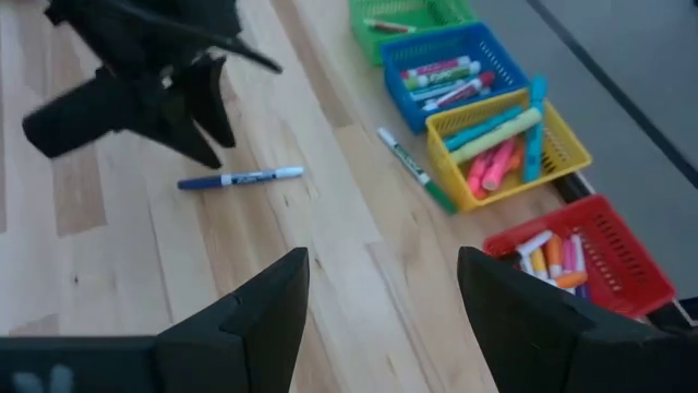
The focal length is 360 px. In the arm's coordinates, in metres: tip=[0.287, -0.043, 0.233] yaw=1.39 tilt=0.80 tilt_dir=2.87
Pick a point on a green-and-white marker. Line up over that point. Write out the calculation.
Green-and-white marker: pixel (412, 165)
Going straight down, the gripper lands at: (335, 328)
Gap right in the picture ≈ 0.087 m
Gap up in the picture ≈ 0.183 m
Picture right, in the arm's axes = (cos(yaw), sin(yaw)) = (cos(1.39), sin(1.39)) = (0.180, 0.984)
Picture up, in the arm's axes = (-sin(yaw), cos(yaw)) = (-0.984, 0.180)
Move = gap right * picture right + gap up * picture up = 0.087 * (0.180, 0.984) + 0.183 * (-0.984, 0.180) = (-0.164, 0.119) m
New position = tip + move = (0.287, -0.043) + (-0.164, 0.119) = (0.123, 0.076) m
Distance to move = sqrt((-0.164)^2 + 0.119^2) = 0.203 m
Lined up to begin with (within 0.02 m)? 0.203 >= 0.02, so no
